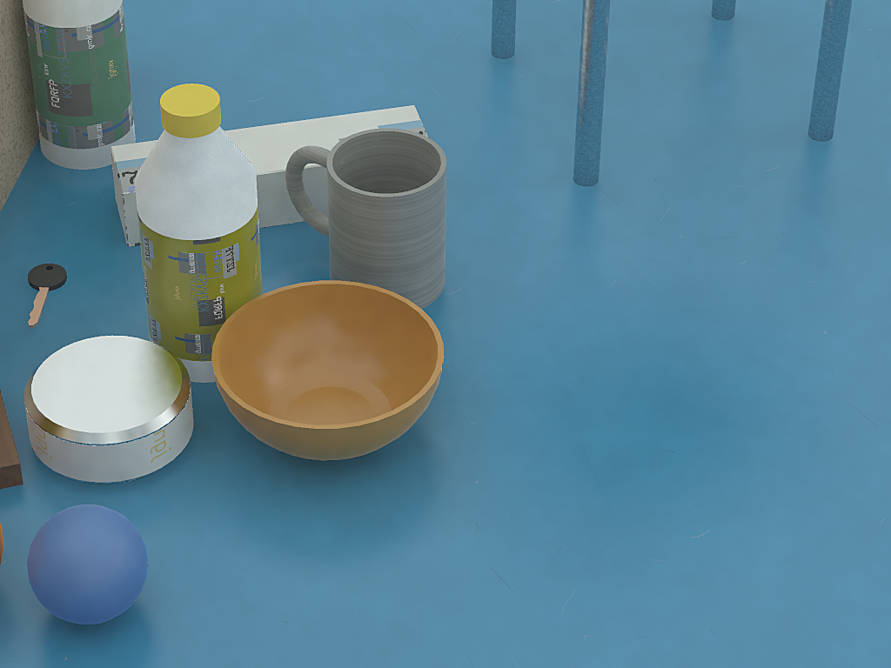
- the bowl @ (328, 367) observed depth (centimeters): 122.6
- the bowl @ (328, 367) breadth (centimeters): 11.6
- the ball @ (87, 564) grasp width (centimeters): 5.6
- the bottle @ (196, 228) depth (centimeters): 116.2
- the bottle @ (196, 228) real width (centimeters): 6.1
